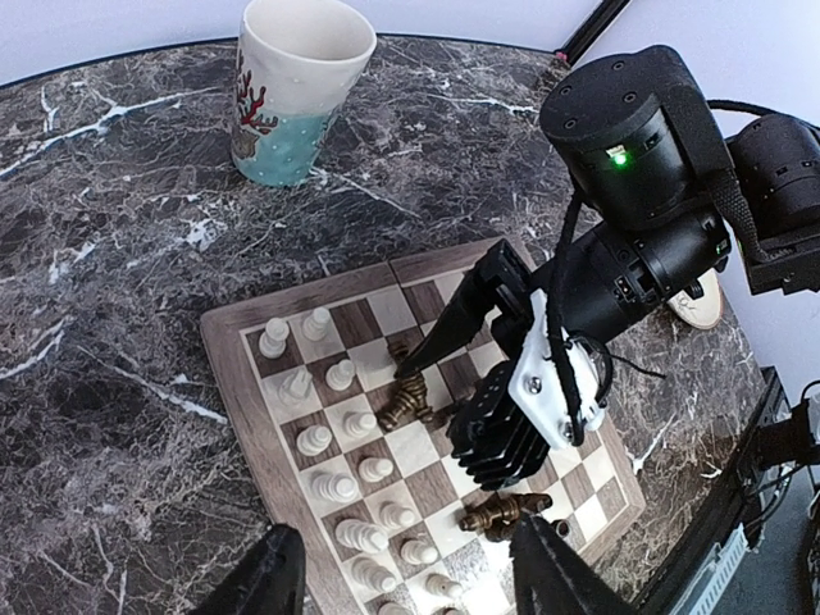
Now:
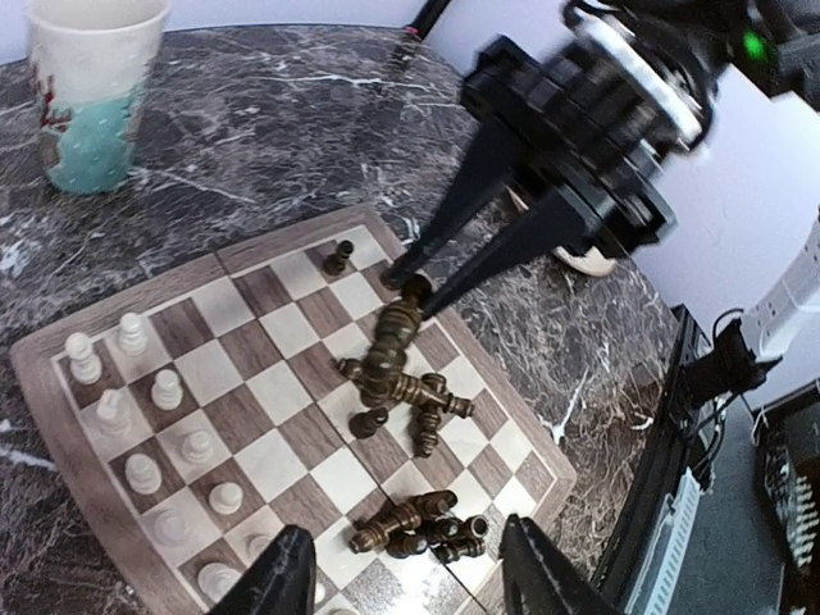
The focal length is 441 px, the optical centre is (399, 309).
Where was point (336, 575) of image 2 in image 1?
[442, 546]
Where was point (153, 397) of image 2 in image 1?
[326, 378]
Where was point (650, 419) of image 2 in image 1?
[718, 470]
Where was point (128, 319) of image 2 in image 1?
[320, 313]
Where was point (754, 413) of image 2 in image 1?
[816, 486]
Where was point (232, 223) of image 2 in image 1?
[400, 234]
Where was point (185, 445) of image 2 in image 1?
[349, 421]
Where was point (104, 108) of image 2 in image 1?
[307, 121]
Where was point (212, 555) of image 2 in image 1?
[351, 512]
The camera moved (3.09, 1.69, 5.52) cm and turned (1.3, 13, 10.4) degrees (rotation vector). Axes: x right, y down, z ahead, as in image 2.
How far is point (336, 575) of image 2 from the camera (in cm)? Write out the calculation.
In image 1: (442, 546)
Lens distortion: too large to triangulate
Estimated depth ≈ 20.2 cm
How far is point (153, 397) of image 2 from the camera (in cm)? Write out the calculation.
In image 1: (326, 378)
Lens distortion: too large to triangulate
Estimated depth ≈ 20.2 cm
